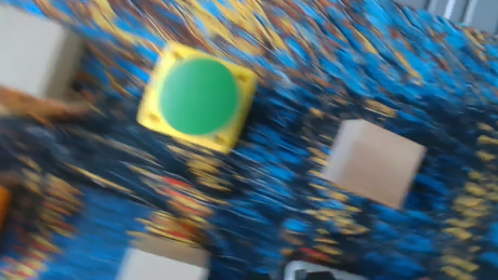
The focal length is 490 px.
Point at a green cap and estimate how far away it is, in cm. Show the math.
Pixel: (199, 95)
Edge pixels: (160, 96), (238, 96)
Apparent size = 238 - 160 = 78 px
Real size ≈ 5.6 cm
Depth = focal length × real size / apparent size = 490 × 5.6 / 78 = 35.2 cm
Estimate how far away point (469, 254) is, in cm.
48.0
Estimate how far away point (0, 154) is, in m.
0.410
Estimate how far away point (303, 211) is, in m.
0.452
